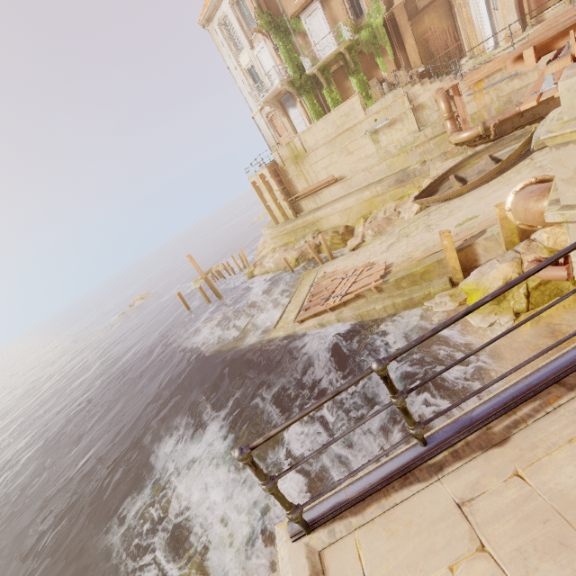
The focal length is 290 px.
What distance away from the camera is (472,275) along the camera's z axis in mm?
10180

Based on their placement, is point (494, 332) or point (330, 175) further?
point (330, 175)

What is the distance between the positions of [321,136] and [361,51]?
7277 millimetres

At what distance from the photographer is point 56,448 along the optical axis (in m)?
21.6

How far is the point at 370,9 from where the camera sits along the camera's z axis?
66.1 ft

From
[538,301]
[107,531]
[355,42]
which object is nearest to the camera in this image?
[538,301]

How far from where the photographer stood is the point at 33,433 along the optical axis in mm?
27344

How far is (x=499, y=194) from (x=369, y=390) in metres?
9.51

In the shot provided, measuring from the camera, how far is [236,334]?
19.5 meters

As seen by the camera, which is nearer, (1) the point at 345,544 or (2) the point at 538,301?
(1) the point at 345,544

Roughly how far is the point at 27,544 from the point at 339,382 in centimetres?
1712

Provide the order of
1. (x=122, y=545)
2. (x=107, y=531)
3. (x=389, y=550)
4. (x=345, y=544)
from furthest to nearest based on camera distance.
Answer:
(x=107, y=531)
(x=122, y=545)
(x=345, y=544)
(x=389, y=550)

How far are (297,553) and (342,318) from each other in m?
11.4

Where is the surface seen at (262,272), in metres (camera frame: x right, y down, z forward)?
(-2.40, -1.48, 26.98)

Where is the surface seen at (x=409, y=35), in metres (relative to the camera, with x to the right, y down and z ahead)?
(8.48, -17.68, 20.17)

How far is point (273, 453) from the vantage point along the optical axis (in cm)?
993

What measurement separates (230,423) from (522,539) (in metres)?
12.9

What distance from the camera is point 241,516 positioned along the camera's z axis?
857cm

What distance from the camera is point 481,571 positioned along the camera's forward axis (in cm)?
170

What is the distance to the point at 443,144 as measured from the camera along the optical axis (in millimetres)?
17516

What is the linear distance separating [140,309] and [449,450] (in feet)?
189

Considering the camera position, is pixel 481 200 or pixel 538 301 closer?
pixel 538 301

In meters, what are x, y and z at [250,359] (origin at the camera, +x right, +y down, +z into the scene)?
(-2.17, 4.15, 16.72)
